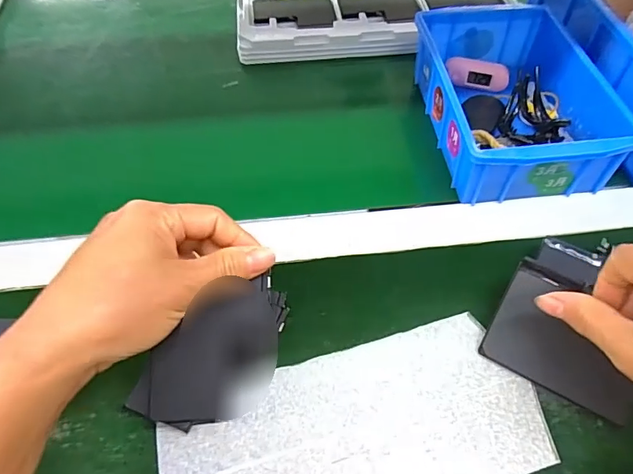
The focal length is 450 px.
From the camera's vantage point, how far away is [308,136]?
0.504m

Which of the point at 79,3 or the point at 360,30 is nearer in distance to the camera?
the point at 360,30

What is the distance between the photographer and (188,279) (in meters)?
0.235

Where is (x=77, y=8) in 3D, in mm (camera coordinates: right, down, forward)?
(-274, -265, 548)

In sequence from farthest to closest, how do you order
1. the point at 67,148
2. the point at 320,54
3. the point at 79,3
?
1. the point at 79,3
2. the point at 320,54
3. the point at 67,148

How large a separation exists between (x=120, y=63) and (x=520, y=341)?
0.465 metres

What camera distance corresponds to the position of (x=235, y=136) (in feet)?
1.611

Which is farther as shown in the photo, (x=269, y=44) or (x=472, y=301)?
(x=269, y=44)

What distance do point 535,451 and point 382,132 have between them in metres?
0.348

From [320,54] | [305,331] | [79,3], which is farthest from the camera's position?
[79,3]

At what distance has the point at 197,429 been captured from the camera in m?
0.270

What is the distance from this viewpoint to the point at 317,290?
0.318 meters

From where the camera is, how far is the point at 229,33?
511 millimetres

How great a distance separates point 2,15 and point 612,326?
661mm

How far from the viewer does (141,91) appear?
467 millimetres

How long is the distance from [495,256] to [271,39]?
0.315 meters

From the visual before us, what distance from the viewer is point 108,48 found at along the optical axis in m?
0.509

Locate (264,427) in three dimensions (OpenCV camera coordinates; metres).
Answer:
(-0.029, 0.112, 0.268)

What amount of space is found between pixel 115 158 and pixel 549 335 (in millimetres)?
403

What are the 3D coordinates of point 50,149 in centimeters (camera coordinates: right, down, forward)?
(-24.0, -8.0, 43.2)

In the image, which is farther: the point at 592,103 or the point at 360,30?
the point at 360,30

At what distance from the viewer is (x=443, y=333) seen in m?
0.296

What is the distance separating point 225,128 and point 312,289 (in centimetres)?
24.5
